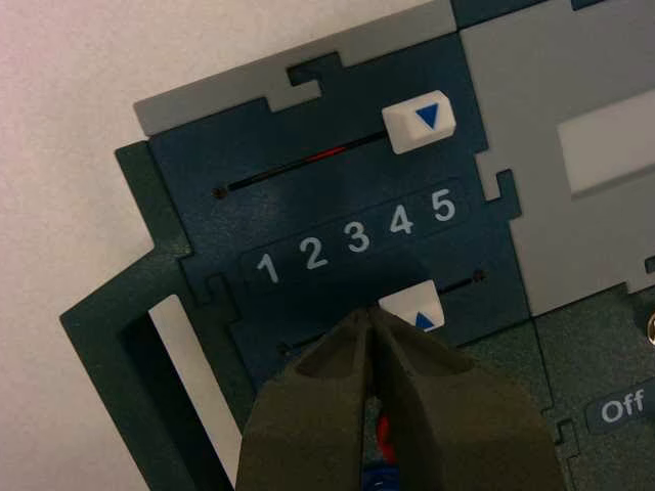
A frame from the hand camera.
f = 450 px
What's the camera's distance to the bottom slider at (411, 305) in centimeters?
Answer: 14.4 centimeters
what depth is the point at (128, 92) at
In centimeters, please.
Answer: 20.8 centimeters
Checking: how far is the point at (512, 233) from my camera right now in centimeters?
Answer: 14.8 centimeters
